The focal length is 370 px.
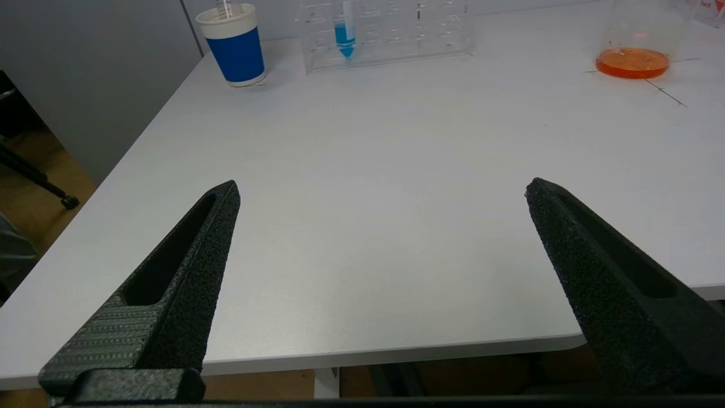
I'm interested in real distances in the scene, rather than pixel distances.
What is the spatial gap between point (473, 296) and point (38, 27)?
3.152 ft

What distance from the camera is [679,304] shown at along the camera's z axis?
7.1 cm

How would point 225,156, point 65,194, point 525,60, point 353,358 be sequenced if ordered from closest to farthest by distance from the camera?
point 353,358 < point 225,156 < point 525,60 < point 65,194

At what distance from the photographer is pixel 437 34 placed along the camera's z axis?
54.4cm

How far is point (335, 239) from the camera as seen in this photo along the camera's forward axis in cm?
28.2

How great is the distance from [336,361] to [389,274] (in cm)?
6.6

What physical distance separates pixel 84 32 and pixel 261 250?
75.7cm

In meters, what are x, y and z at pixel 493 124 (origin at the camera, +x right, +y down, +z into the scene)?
(0.137, -0.078, 0.371)

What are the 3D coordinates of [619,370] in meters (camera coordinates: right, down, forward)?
(0.055, 0.036, 0.077)

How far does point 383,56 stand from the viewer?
529mm

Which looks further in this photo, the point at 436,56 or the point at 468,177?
the point at 436,56

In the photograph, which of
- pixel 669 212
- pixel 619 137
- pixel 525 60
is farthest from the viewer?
pixel 525 60

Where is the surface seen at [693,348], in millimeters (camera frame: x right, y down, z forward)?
(58, 25, 63)

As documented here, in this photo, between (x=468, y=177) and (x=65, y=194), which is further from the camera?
(x=65, y=194)

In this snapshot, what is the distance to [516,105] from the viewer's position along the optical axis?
391 millimetres

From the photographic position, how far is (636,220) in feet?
0.854

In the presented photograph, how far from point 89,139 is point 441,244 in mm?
1001

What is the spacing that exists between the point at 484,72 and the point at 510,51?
0.078 meters

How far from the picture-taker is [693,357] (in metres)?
0.062

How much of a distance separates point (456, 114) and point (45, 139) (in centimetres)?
253.8

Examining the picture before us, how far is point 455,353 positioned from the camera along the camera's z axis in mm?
215

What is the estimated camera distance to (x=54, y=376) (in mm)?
61

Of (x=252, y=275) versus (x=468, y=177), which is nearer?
(x=252, y=275)
